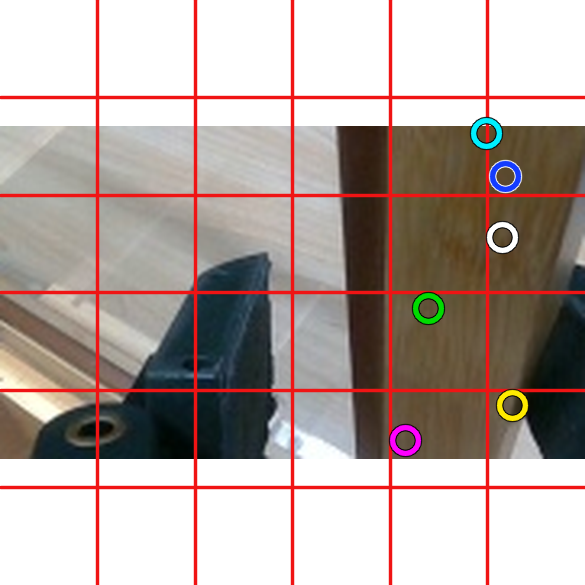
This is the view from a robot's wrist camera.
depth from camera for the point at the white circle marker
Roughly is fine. It's 66 mm away.
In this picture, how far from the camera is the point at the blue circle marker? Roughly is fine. Looks like 61 mm.
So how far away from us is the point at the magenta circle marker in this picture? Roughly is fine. About 100 mm from the camera.
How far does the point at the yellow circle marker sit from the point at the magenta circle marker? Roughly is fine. 21 mm
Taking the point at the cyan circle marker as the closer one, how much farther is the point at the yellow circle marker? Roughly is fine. Depth difference is 24 mm.
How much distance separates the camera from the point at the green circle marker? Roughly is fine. 78 mm, roughly.
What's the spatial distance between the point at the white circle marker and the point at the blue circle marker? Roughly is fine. Around 7 mm.
